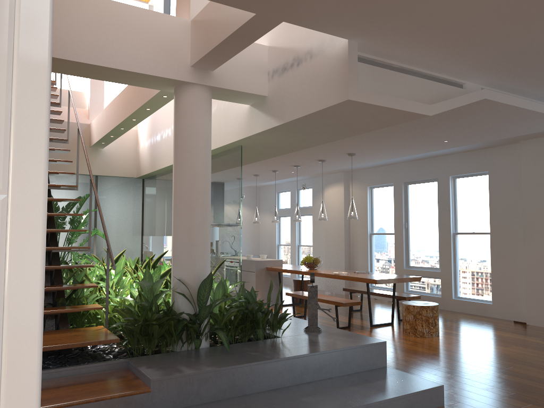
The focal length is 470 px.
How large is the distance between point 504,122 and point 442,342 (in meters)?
2.67

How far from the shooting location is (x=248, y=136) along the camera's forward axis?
466cm

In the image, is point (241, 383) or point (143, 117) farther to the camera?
point (143, 117)

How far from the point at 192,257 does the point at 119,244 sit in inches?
173

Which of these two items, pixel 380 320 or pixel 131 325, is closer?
pixel 131 325

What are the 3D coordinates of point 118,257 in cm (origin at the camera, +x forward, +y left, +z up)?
(646, 210, -74)

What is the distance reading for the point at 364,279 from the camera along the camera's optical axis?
6.54m

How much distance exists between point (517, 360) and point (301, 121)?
3366 mm

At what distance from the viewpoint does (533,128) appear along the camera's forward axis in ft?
17.9

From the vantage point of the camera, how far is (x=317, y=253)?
1140 centimetres

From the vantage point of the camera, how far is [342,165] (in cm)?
829

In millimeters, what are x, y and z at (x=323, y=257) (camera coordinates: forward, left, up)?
(11197, -1218, -1282)

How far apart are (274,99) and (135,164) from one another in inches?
173

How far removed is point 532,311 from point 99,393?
20.4 feet

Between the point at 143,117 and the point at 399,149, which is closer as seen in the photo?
the point at 143,117

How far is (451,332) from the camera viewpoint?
20.7 ft

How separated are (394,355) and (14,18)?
5237mm

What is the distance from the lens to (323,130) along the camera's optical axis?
4.37 meters

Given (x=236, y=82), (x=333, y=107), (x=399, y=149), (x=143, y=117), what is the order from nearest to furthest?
(x=333, y=107) → (x=236, y=82) → (x=143, y=117) → (x=399, y=149)

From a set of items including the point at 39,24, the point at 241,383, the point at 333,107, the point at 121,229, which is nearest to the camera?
the point at 39,24

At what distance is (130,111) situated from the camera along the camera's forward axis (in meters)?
5.52

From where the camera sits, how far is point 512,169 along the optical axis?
7.28 metres

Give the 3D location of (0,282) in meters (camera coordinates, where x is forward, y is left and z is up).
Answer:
(0.40, 0.23, -0.07)
